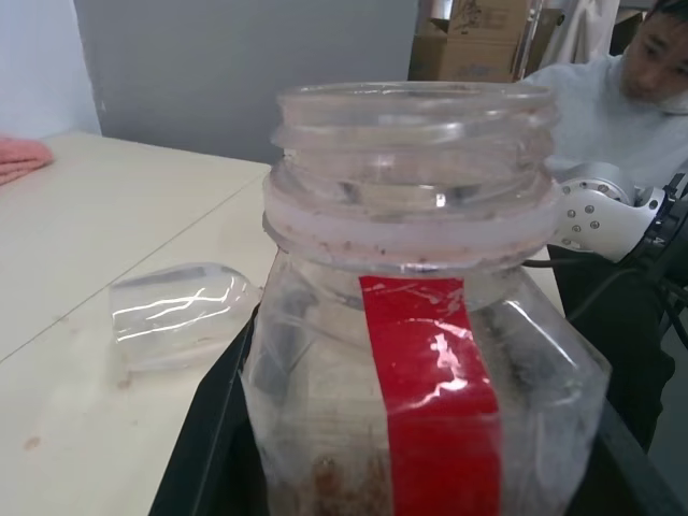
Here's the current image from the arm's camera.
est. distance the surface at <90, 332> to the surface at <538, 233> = 0.336 m.
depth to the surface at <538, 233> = 0.062 m.
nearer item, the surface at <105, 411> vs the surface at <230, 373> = The surface at <230, 373>.
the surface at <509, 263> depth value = 0.063 m.
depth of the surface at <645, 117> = 0.834 m.
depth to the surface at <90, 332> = 0.312 m.
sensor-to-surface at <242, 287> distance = 0.307 m.
